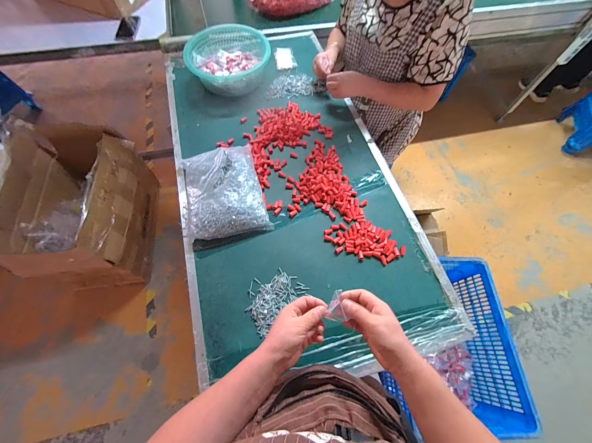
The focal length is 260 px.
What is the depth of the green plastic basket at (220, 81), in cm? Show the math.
Opposite edges: (182, 57), (270, 57)
Actual size: about 30.6 cm
Apparent size = 270 - 182 = 88 px
Distance = focal length * actual size / apparent size = 260 * 30.6 / 88 = 90.4 cm
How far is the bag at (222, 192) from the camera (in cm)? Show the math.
Opposite edges: (217, 147), (232, 236)
Actual size: about 23.8 cm
Apparent size = sqrt((232 - 217)^2 + (236 - 147)^2) = 90 px
Distance = focal length * actual size / apparent size = 260 * 23.8 / 90 = 68.8 cm
